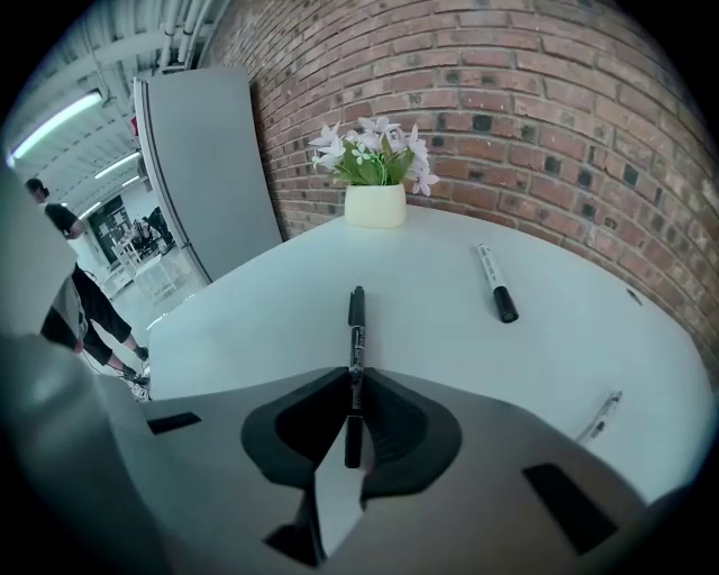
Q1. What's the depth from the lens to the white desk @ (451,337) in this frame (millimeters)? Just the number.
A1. 133

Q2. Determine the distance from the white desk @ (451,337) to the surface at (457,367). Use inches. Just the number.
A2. 1.1

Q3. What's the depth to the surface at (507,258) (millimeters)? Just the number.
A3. 221

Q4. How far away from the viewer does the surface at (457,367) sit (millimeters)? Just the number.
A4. 113

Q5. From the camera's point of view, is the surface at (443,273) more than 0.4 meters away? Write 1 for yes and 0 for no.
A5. 0

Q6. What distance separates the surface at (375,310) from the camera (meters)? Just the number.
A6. 0.165

